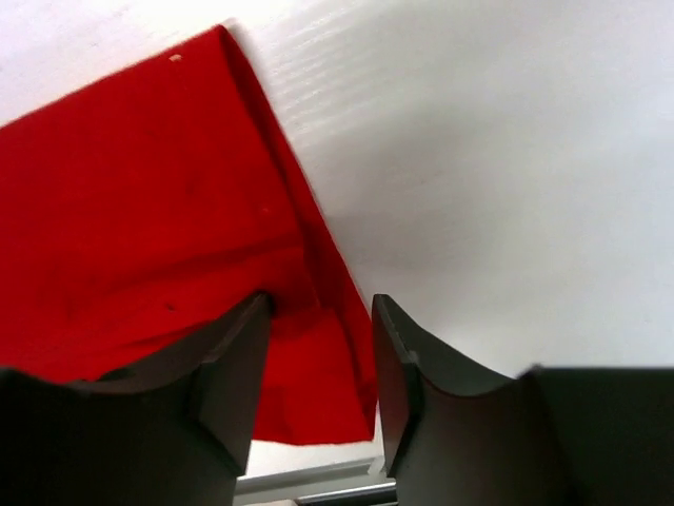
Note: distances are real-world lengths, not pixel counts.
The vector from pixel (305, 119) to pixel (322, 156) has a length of 1.5 centimetres.
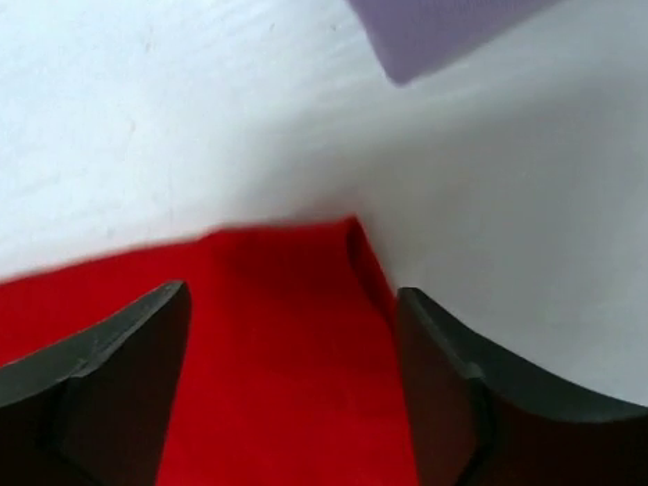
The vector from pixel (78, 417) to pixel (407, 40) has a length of 10.3 centimetres.
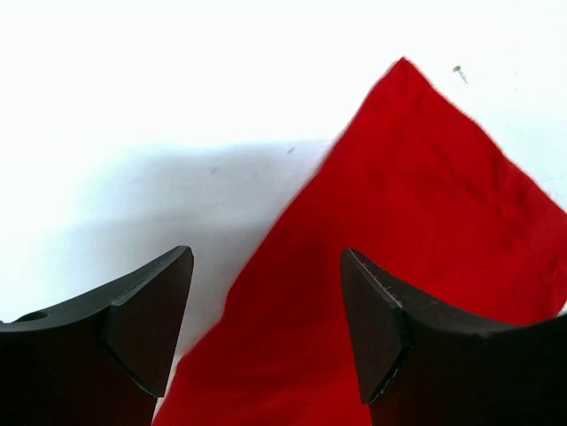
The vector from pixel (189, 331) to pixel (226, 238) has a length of 5.4 centimetres.
